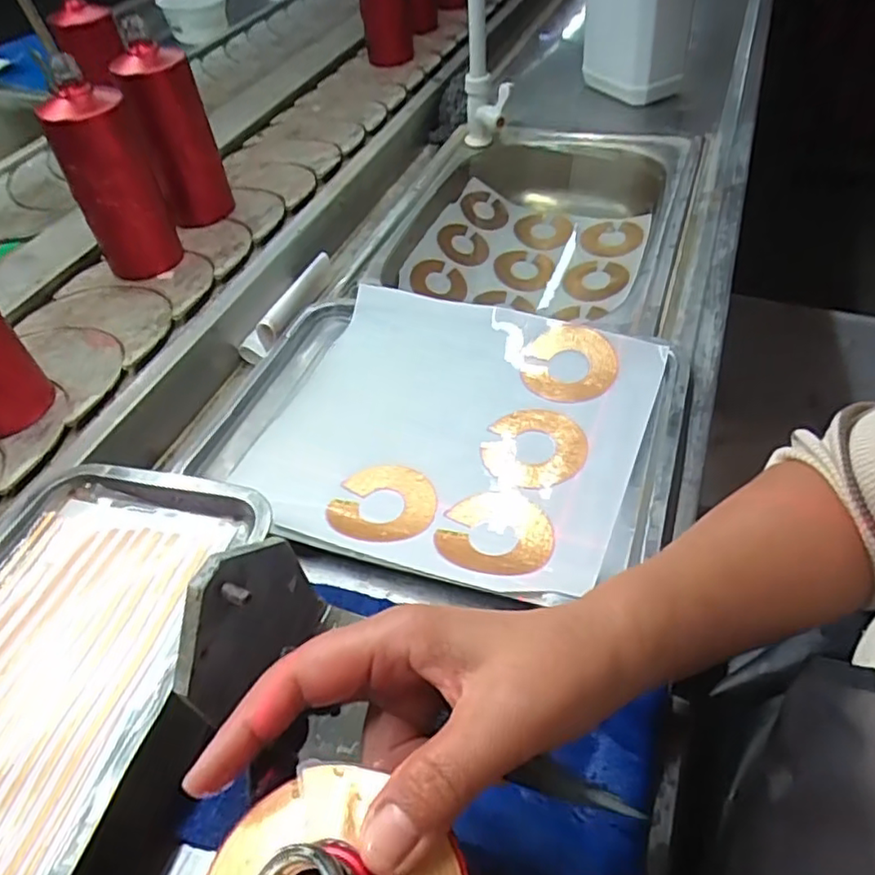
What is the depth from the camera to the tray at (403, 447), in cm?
52.9
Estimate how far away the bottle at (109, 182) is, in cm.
66.7
